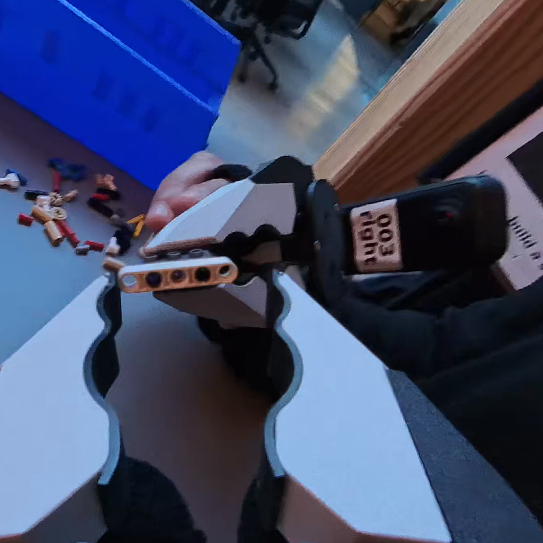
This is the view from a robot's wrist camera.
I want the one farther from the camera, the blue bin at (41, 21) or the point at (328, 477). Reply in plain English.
Comparing the blue bin at (41, 21) with the point at (328, 477), the object at greater depth is the blue bin at (41, 21).
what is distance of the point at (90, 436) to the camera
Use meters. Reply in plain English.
In this image, the depth of the point at (90, 436) is roughly 0.070 meters.
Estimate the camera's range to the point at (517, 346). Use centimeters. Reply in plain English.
The z-distance from the camera to the point at (517, 346) is 33.4 centimeters.
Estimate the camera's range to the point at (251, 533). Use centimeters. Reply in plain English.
Relative to the camera, the point at (251, 533) sits at a depth of 26.0 centimeters.
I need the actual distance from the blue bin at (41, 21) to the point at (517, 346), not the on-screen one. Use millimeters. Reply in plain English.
The straight-line distance between the blue bin at (41, 21) and the point at (517, 346) is 424 millimeters.
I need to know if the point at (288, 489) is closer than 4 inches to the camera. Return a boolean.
true
